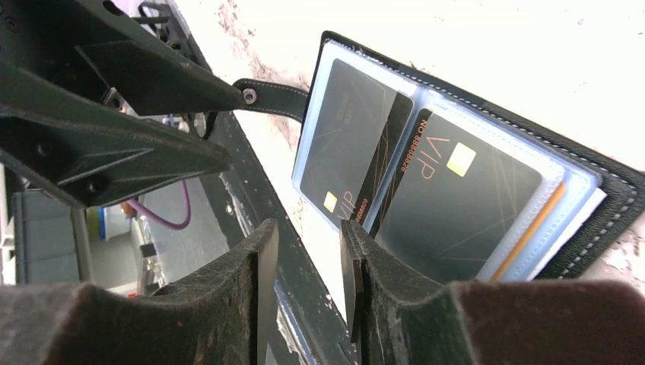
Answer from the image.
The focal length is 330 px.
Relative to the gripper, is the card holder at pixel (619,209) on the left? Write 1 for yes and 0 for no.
0
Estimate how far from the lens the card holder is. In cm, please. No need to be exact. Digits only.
10
